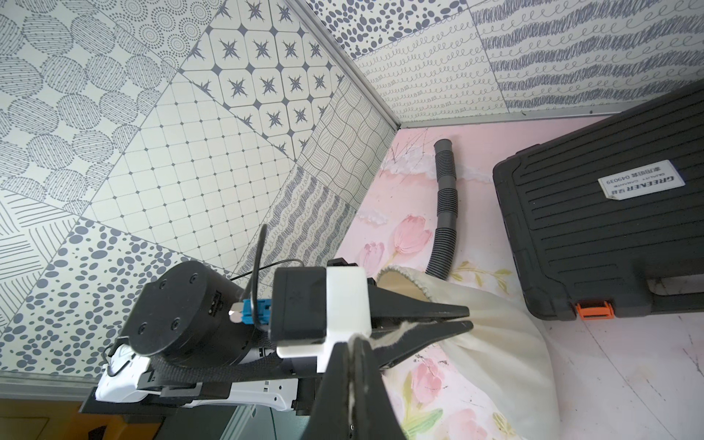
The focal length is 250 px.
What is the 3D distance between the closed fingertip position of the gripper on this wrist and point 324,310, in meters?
0.023

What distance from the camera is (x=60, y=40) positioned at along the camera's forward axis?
0.452m

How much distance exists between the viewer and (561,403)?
354 millimetres

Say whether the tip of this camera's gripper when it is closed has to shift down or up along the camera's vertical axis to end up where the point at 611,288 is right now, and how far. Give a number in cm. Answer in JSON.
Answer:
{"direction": "down", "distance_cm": 3.7}

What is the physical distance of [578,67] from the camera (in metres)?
0.456

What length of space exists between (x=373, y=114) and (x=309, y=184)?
345 millimetres

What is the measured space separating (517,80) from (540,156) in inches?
8.12

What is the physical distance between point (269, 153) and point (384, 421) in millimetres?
723

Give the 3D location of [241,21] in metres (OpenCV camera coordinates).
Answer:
(-0.268, -0.448, 0.610)

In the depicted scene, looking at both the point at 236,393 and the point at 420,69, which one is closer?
the point at 236,393

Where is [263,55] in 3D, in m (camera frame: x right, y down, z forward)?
(-0.228, -0.394, 0.654)

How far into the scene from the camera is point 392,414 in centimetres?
6.2

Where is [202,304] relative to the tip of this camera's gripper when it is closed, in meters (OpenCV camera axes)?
(-0.091, 0.001, 0.057)

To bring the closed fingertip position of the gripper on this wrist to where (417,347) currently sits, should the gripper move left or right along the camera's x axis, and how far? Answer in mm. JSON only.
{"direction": "right", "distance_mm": 47}

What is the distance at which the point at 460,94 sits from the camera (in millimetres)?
663

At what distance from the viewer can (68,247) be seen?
1.682ft

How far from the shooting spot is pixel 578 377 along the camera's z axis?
353 millimetres

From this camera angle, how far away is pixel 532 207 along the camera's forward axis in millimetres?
415

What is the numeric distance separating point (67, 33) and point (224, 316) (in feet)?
2.134

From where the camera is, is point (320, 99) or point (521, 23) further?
point (320, 99)

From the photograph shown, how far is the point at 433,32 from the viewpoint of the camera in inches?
21.55

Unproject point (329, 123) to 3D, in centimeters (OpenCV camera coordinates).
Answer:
(-6.4, -27.6, 80.2)

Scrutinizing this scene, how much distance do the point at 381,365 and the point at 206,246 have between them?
64.2cm

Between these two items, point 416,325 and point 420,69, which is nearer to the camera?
point 416,325

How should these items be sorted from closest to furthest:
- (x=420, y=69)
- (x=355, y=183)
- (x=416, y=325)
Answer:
(x=416, y=325) → (x=420, y=69) → (x=355, y=183)

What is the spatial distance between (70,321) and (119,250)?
0.169 m

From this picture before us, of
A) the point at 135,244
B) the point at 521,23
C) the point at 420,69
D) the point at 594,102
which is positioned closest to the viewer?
the point at 521,23
